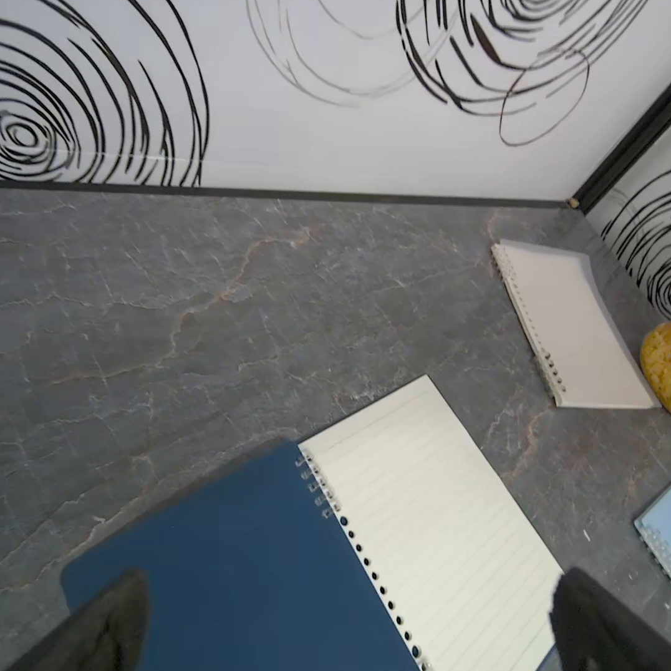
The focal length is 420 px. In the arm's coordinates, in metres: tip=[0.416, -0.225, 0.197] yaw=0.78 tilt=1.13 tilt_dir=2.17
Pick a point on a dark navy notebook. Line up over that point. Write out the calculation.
Dark navy notebook: pixel (273, 635)
Where the gripper would land: (240, 633)
Gap right in the picture ≈ 0.020 m
Gap up in the picture ≈ 0.000 m
Picture right, in the arm's axes = (cos(yaw), sin(yaw)) = (cos(0.78), sin(0.78)) = (0.711, 0.703)
Picture up, in the arm's axes = (-sin(yaw), cos(yaw)) = (-0.703, 0.711)
Move = gap right × picture right + gap up × picture up = 0.020 × (0.711, 0.703) + 0.000 × (-0.703, 0.711) = (0.014, 0.014) m
New position = tip + move = (0.416, -0.225) + (0.014, 0.014) = (0.430, -0.211) m
Distance to move = √(0.014² + 0.014²) = 0.01980 m
Lined up before moving (within 0.02 m)? 0.01980 < 0.02, so yes
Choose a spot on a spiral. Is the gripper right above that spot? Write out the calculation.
Spiral: pixel (28, 73)
Where the gripper would land: (240, 633)
Gap right in the picture ≈ -0.221 m
Gap up in the picture ≈ 0.334 m
Picture right, in the arm's axes = (cos(yaw), sin(yaw)) = (cos(0.78), sin(0.78)) = (0.711, 0.703)
Picture up, in the arm's axes = (-sin(yaw), cos(yaw)) = (-0.703, 0.711)
Move = gap right × picture right + gap up × picture up = -0.221 × (0.711, 0.703) + 0.334 × (-0.703, 0.711) = (-0.392, 0.082) m
New position = tip + move = (0.416, -0.225) + (-0.392, 0.082) = (0.024, -0.143) m
Distance to move = √((-0.392)² + 0.082²) = 0.400 m
Lined up (within 0.02 m)? 0.400 ≥ 0.02, so no
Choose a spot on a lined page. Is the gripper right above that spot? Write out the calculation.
Lined page: pixel (464, 570)
Where the gripper would land: (240, 633)
Gap right in the picture ≈ 0.156 m
Gap up in the picture ≈ 0.038 m
Picture right, in the arm's axes = (cos(yaw), sin(yaw)) = (cos(0.78), sin(0.78)) = (0.711, 0.703)
Picture up, in the arm's axes = (-sin(yaw), cos(yaw)) = (-0.703, 0.711)
Move = gap right × picture right + gap up × picture up = 0.156 × (0.711, 0.703) + 0.038 × (-0.703, 0.711) = (0.084, 0.137) m
New position = tip + move = (0.416, -0.225) + (0.084, 0.137) = (0.500, -0.088) m
Distance to move = √(0.084² + 0.137²) = 0.161 m
Lined up (within 0.02 m)? 0.161 ≥ 0.02, so no
